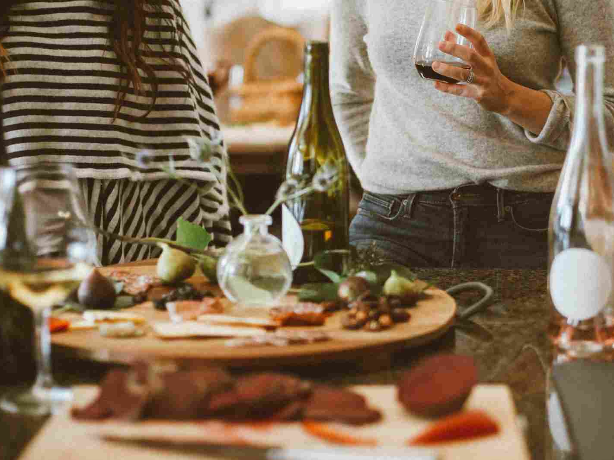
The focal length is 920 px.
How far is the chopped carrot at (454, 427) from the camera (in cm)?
70.8
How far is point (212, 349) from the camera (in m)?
0.894
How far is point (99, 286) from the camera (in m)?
1.058
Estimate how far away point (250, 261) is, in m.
1.037
